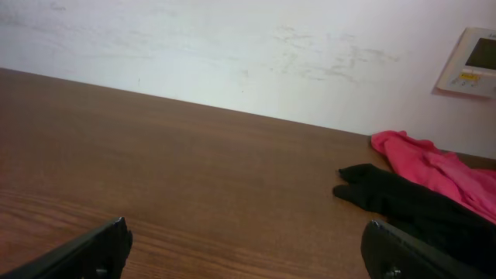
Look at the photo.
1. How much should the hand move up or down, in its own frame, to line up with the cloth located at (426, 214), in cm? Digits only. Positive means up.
-16.3
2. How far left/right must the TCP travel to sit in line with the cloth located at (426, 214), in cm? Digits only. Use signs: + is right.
24.5
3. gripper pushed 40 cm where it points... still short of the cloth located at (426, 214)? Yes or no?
No
